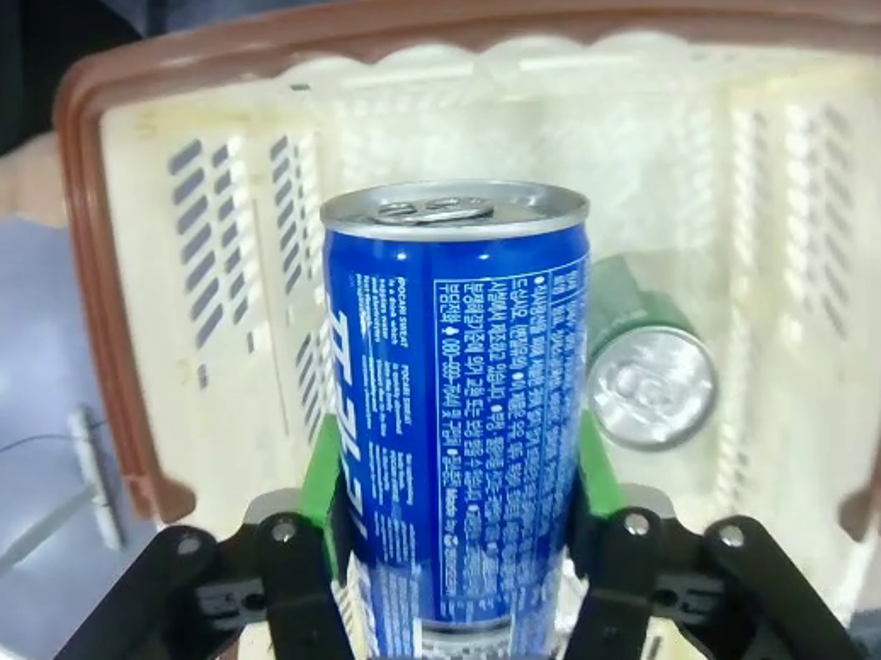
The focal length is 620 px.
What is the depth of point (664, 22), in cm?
12.7
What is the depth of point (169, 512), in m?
0.20
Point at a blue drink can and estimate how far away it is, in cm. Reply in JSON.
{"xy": [454, 279], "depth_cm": 9.7}
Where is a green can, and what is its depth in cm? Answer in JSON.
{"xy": [650, 364], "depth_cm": 21.5}
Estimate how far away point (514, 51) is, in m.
0.14
